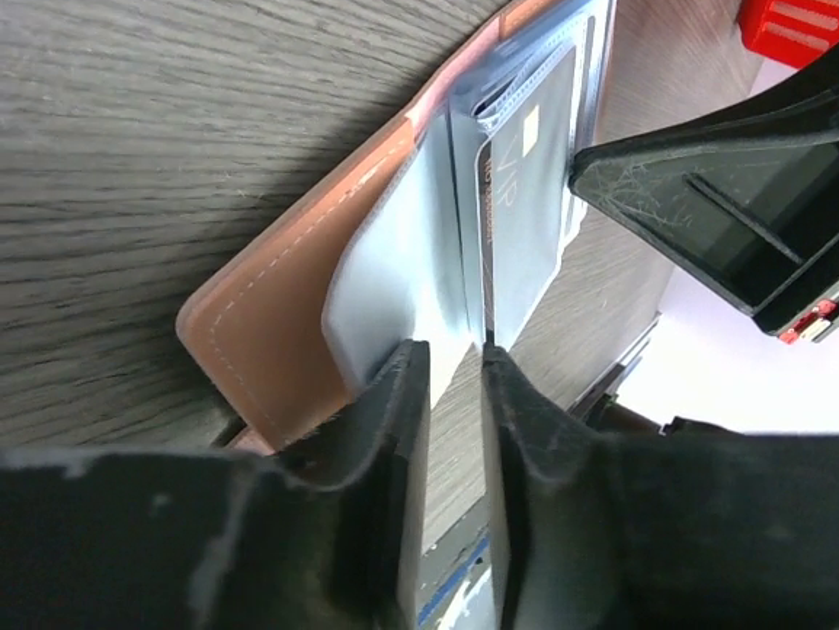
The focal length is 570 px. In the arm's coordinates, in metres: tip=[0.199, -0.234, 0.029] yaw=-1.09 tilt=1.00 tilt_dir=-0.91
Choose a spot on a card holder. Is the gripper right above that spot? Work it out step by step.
Card holder: pixel (250, 325)
Spot straight below the gripper: (426, 340)
Gap right in the picture: about -0.044 m
Gap up in the picture: about 0.041 m
Picture right, in the arm's axes = (cos(yaw), sin(yaw)) = (cos(-1.09), sin(-1.09)) = (0.462, -0.887)
Picture up, in the arm's axes = (-sin(yaw), cos(yaw)) = (0.887, 0.462)
Move = gap right * picture right + gap up * picture up = -0.044 * (0.462, -0.887) + 0.041 * (0.887, 0.462) = (0.016, 0.058) m
Target = tip + move = (0.199, -0.234) + (0.016, 0.058) = (0.215, -0.176) m
Length of the move = sqrt(0.016^2 + 0.058^2) = 0.060 m
Lined up (within 0.02 m)? 0.060 >= 0.02, so no
